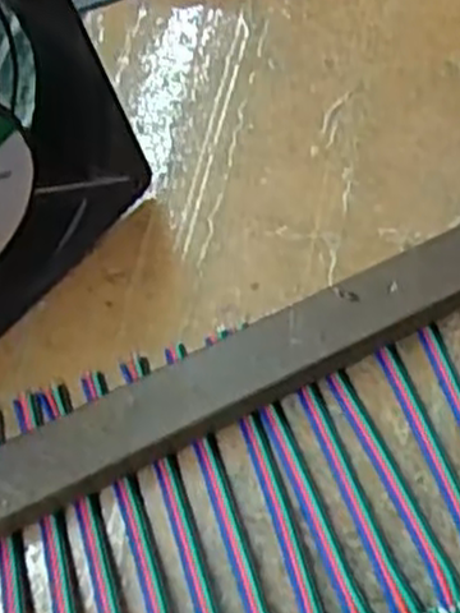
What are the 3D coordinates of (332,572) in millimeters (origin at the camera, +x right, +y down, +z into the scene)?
(28, 70, 244)

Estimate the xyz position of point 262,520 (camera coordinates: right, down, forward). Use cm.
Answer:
(0.9, 5.9, 25.3)

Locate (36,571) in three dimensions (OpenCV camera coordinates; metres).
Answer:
(-0.051, 0.070, 0.254)

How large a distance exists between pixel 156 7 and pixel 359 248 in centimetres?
12.7

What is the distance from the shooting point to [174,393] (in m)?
0.253

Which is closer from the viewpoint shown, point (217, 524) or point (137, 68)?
point (217, 524)

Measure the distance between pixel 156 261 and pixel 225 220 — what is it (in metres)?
0.026

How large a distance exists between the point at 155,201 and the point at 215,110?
4.1 centimetres

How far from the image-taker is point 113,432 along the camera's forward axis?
0.819ft

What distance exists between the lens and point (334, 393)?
0.267 metres

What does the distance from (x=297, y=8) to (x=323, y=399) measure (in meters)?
0.154

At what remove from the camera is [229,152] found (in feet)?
0.996

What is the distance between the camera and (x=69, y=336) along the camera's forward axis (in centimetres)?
28.0

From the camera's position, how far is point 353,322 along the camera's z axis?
0.843 ft

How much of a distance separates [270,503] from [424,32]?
0.180m

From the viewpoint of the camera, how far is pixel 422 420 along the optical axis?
261 millimetres

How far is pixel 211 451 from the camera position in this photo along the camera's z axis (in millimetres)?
262

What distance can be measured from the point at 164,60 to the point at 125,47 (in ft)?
0.051

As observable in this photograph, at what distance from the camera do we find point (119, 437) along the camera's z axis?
249 millimetres
